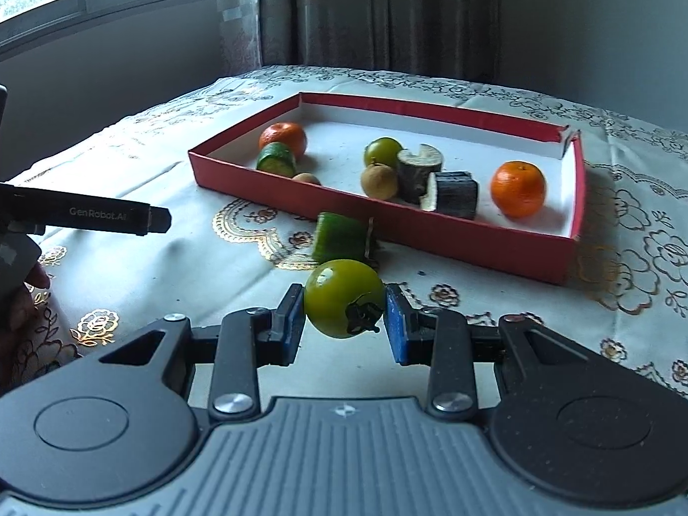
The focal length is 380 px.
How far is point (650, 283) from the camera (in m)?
0.183
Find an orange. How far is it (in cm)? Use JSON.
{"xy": [517, 188], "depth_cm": 24.3}
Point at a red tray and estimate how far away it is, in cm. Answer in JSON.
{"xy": [537, 246], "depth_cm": 19.1}
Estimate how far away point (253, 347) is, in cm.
7.8
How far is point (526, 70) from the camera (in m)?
1.109
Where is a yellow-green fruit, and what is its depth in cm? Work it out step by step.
Pixel: (345, 293)
Opposite edges: (344, 259), (344, 337)
Apparent size = 337 - 259 = 78 px
Actual size: about 2.8 cm
Depth = focal length * actual size / apparent size = 380 * 2.8 / 78 = 13.6 cm
